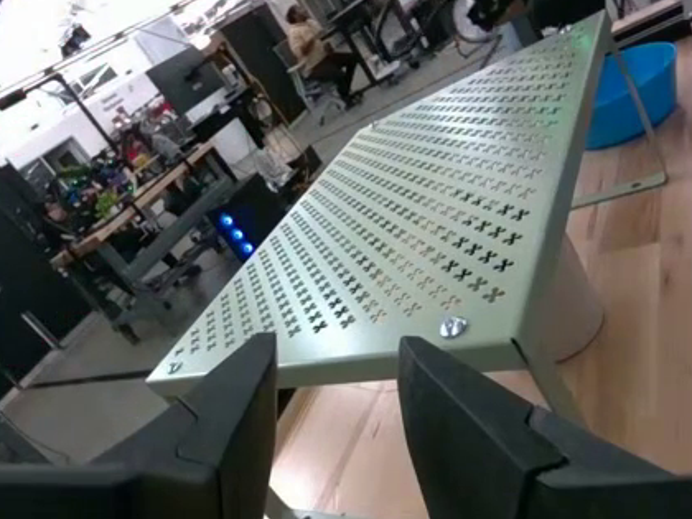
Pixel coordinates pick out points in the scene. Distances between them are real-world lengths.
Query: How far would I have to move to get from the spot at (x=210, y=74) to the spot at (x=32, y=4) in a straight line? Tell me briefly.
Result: Roughly 4.5 ft in a straight line.
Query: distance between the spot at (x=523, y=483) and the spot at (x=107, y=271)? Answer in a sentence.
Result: I get 12.0 ft.
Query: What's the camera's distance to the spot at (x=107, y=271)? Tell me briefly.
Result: Close to 11.1 ft.
